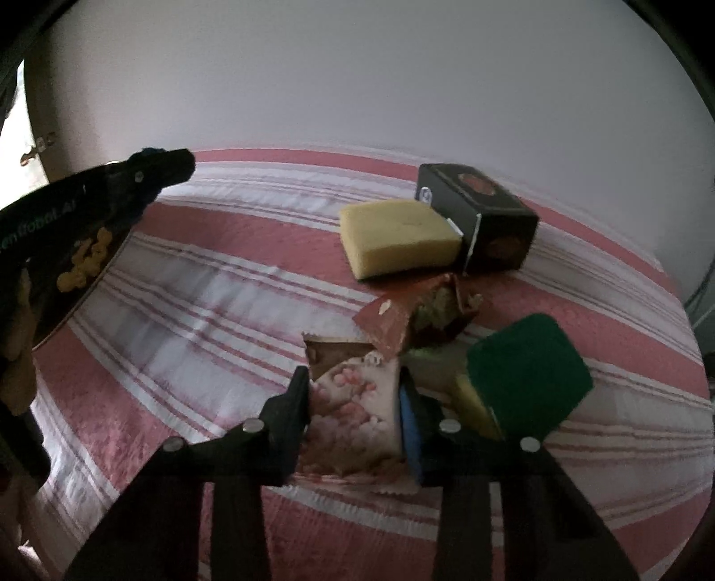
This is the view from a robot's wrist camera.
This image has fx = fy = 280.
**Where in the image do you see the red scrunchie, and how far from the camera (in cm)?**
The camera can't see the red scrunchie from here.

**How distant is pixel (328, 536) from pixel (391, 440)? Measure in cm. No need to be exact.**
About 5 cm.

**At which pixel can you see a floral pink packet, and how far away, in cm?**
(353, 416), 10 cm

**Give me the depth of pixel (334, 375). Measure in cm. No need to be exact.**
It's about 11 cm away.

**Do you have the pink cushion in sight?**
no

